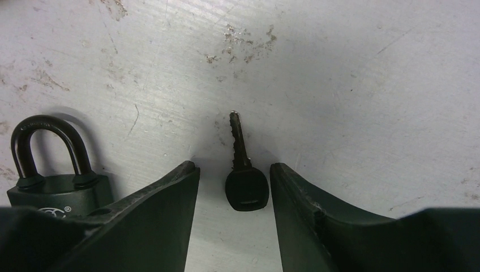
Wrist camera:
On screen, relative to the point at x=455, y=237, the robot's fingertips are higher.
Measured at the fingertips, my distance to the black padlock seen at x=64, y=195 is 10 cm.
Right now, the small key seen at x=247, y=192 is 2 cm from the gripper tips.
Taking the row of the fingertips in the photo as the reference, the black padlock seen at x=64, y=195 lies below it.
